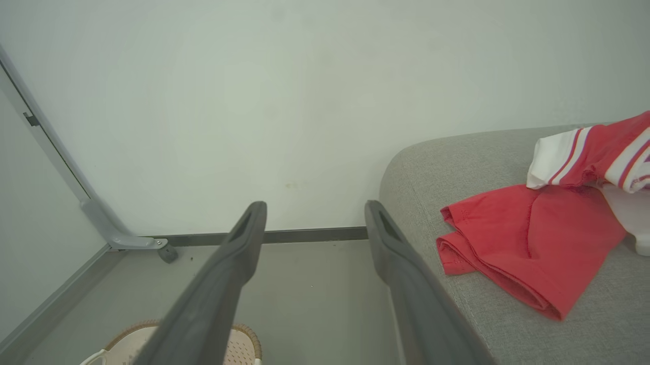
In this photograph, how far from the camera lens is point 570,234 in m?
0.205

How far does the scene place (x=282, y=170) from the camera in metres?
0.650

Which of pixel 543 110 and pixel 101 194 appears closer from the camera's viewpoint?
pixel 543 110

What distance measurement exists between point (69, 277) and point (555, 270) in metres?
1.056

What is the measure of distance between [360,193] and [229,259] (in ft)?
1.973

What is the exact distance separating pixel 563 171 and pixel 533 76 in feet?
1.150

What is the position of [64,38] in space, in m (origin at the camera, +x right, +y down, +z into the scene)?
(-0.587, -0.364, 0.509)

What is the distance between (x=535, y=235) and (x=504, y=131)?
34.6 cm

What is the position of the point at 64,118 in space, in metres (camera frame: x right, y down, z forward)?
(-0.701, -0.220, 0.622)

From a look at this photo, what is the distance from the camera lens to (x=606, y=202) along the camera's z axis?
21.5 cm

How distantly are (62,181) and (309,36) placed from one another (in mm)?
797

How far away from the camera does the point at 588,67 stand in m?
0.446

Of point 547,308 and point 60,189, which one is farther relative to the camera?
point 60,189

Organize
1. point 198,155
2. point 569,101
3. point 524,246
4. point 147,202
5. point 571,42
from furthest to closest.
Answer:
point 147,202
point 198,155
point 569,101
point 571,42
point 524,246

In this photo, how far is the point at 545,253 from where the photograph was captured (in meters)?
0.196

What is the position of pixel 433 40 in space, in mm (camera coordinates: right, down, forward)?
(199, -302, 457)

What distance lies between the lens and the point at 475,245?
239 mm

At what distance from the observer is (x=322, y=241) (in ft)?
2.539

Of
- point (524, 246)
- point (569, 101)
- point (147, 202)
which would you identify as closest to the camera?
point (524, 246)

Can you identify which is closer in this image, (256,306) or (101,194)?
(256,306)

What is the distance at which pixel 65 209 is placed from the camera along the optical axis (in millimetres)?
680

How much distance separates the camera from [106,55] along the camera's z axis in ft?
1.723

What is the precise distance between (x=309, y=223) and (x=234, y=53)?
0.464m
